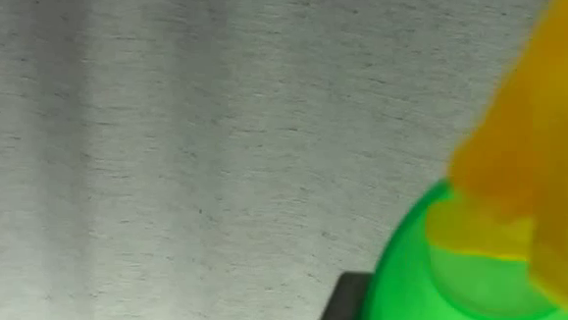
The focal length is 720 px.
How far from the camera would you say the spot at 86,288 is in millimeters? Format: JSON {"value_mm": 1203}
What's the distance from my viewpoint to the spot at 14,5 in millimeters? Format: JSON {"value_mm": 1172}
How far into the scene is the spot at 322,50, counting from the camera in millimeters? Format: JSON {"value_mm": 991}
Can you measure the spot at 312,251 to the spot at 245,32 in millimeters? Format: JSON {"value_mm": 322}
Estimate the true distance between the spot at 322,50 and the spot at 86,288. Answer in millimeters. Format: JSON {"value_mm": 555}
Does the spot at 34,296 lie farther from the camera than the spot at 312,251? Format: JSON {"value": true}
